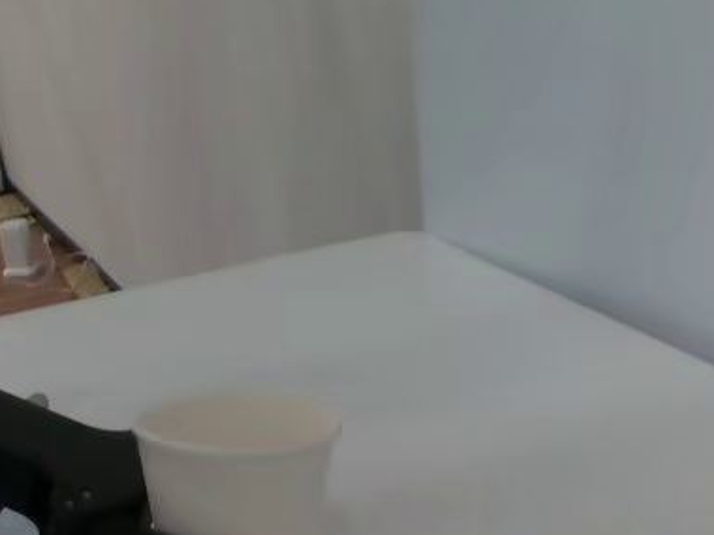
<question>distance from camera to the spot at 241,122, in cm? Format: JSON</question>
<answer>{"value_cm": 146}</answer>
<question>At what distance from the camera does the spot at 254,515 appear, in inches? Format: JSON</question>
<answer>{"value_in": 16}</answer>
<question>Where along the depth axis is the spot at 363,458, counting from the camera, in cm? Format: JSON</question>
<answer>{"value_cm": 57}</answer>
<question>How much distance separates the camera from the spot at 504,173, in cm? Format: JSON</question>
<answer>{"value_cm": 81}</answer>
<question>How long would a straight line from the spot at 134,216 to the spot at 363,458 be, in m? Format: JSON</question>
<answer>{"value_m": 1.53}</answer>
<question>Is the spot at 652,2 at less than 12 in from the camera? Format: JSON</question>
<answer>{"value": false}</answer>
